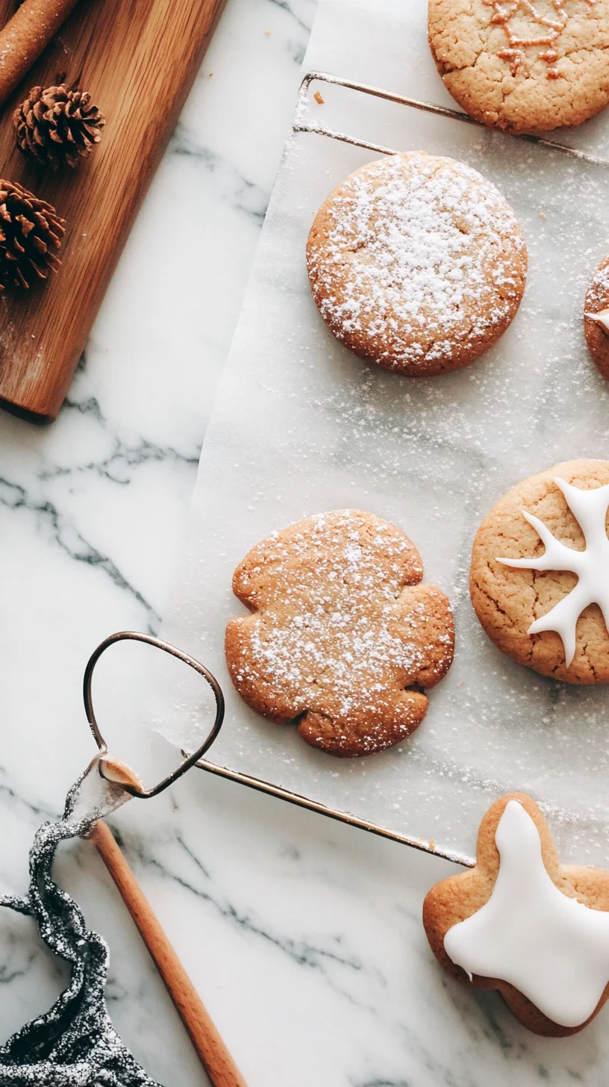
- What does the round sugar cookie at pixel (338, 631) measure across, in cm?
- 6.7 centimetres
- Is the pine cone at pixel (57, 125)'s width under 1.6 centimetres?
- no
